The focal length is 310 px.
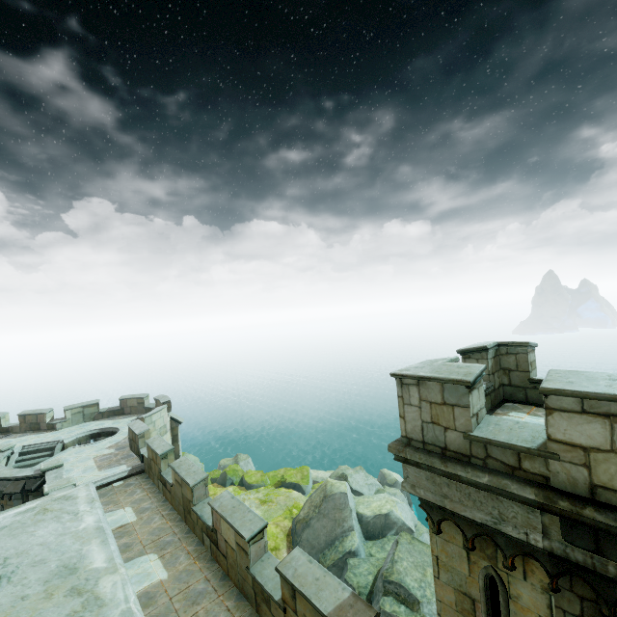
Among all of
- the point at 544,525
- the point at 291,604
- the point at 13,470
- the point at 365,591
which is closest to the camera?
the point at 544,525

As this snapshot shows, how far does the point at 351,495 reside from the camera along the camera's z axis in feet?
79.7

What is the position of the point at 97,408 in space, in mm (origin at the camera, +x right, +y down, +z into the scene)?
(-16836, 7975, 24656)

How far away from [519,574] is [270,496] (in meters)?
28.1

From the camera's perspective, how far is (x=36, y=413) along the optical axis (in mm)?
22781

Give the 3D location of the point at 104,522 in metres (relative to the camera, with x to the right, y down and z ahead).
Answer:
(-0.90, 0.94, 1.36)

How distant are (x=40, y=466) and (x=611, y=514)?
72.1 feet

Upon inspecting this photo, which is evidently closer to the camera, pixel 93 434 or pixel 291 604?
pixel 291 604

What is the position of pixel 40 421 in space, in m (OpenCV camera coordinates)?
(-19.85, 8.38, 22.81)

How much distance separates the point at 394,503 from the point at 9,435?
1171 inches

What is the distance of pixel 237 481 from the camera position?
30.9 metres

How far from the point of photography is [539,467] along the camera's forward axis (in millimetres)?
3900

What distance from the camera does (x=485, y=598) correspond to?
4684 millimetres

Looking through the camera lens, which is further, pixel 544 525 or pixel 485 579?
pixel 485 579

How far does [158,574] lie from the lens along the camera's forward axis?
30.2 ft

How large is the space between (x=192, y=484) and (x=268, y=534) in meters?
16.1

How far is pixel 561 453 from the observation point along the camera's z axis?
3.71 meters

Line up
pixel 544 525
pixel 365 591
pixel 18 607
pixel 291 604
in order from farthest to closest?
pixel 365 591 > pixel 291 604 > pixel 544 525 > pixel 18 607

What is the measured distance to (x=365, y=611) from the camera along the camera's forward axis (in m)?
5.55

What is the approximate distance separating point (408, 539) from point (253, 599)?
1561cm

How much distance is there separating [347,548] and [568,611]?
21327 millimetres

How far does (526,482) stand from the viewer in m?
3.93
